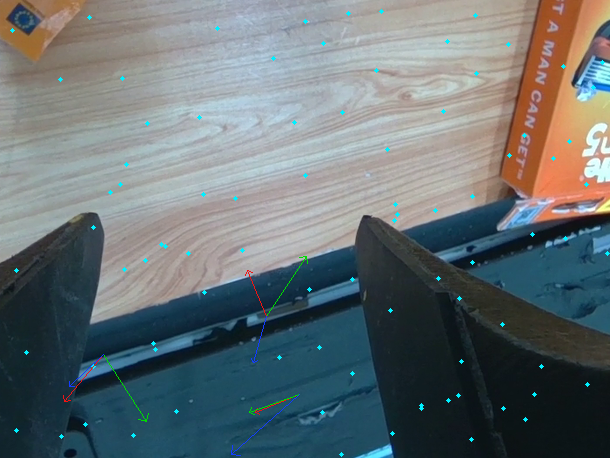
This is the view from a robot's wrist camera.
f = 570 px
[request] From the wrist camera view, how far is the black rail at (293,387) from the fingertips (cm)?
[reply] ~19.9 centimetres.
